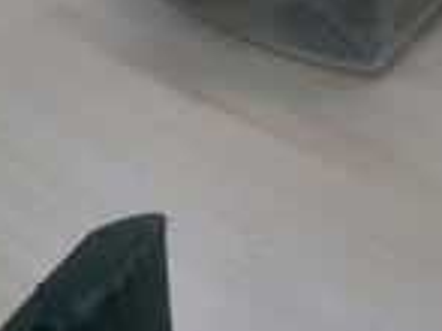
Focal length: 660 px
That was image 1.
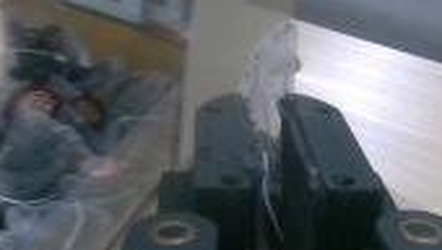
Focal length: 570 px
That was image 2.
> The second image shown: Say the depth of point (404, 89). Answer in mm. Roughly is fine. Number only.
444
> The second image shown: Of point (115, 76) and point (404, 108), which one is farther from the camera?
point (404, 108)
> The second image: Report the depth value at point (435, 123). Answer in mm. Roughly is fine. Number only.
413
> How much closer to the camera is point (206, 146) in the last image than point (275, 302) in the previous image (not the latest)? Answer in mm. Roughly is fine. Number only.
58
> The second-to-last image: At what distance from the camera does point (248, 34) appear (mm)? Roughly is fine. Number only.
206
